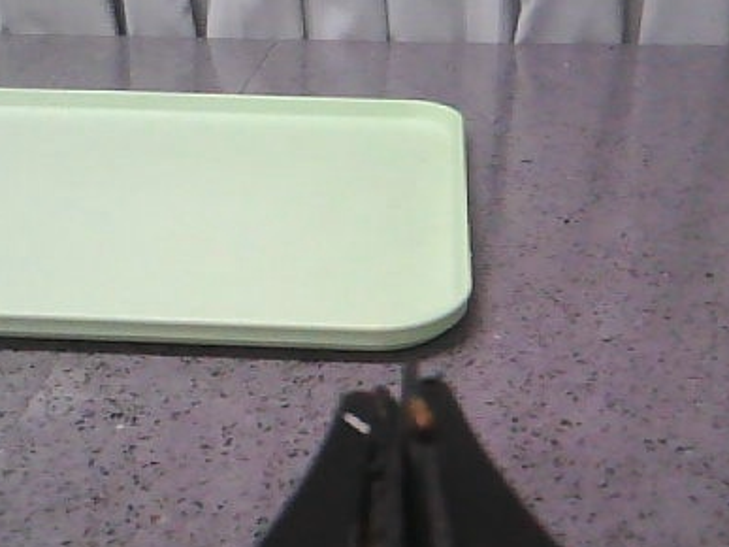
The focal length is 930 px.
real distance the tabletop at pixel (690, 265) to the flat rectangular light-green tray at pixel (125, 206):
24.5 cm
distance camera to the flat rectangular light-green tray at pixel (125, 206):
42.0 cm
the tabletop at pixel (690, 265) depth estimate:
37.3 cm
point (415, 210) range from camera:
41.9 cm
